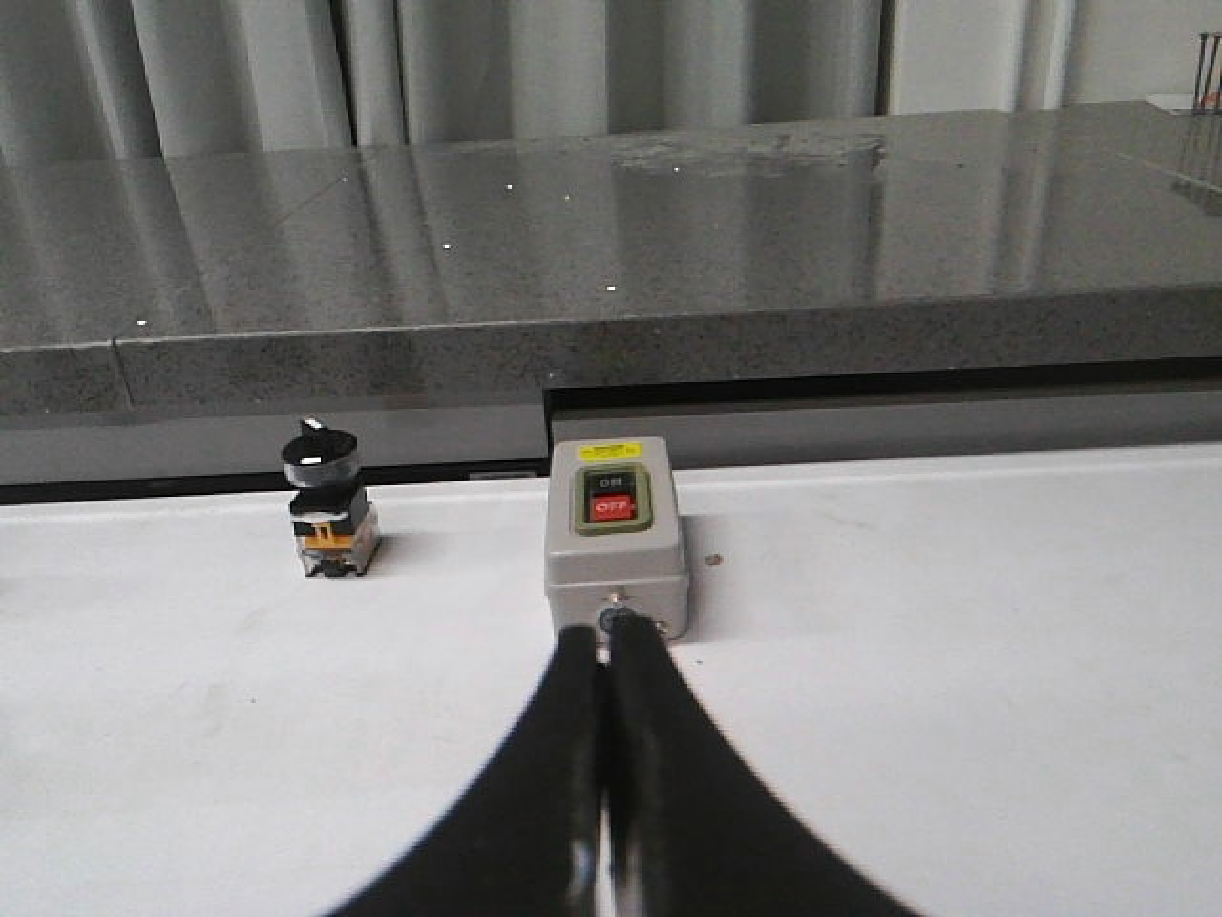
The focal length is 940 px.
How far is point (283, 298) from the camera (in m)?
0.546
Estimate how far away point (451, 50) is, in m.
1.023
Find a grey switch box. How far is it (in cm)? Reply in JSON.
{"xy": [613, 549], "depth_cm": 37.6}
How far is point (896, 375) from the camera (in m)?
0.522
